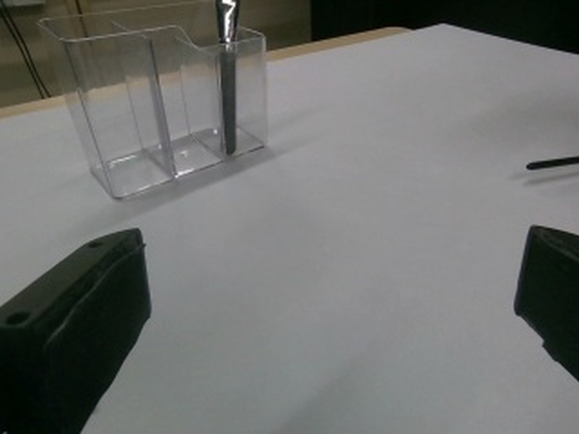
Operator: What distance is the organizer at pixel (152,100) from the camera at?
(A) 4.3 inches
(B) 20.6 inches
(C) 9.4 inches
Robot: (C)
Operator: What distance is the spot at (350,221) from the camera at?
(A) 9.8 inches
(B) 16.9 inches
Robot: (A)
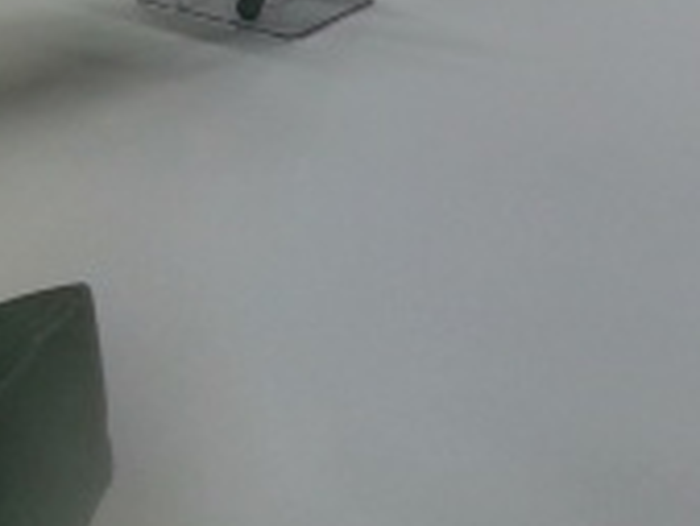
Operator: What distance is the spot at (424,465) from the camera at?
(A) 7.7 inches
(B) 14.1 inches
Robot: (A)
Operator: What distance is the spot at (619,80) from the camera at?
(A) 13.2 inches
(B) 36.3 inches
(C) 7.9 inches
(D) 21.8 inches
Robot: (A)
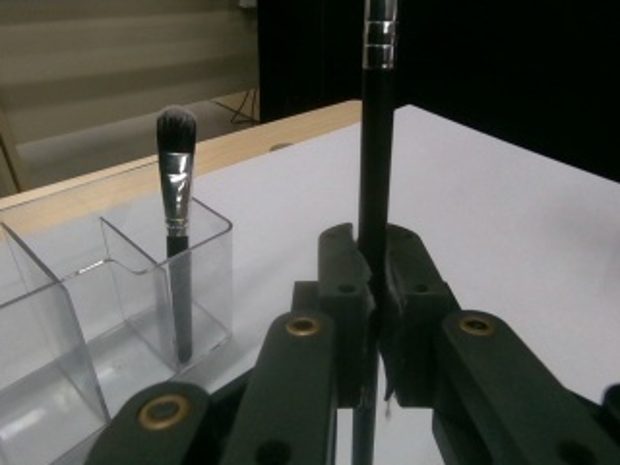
Operator: What distance is the spot at (55,357) from the camera at?
(A) 3.7 inches
(B) 2.0 inches
(C) 6.7 inches
(D) 12.2 inches
Robot: (C)
Operator: What distance is the spot at (386,26) from the camera at?
(A) 5.3 inches
(B) 3.1 inches
Robot: (B)
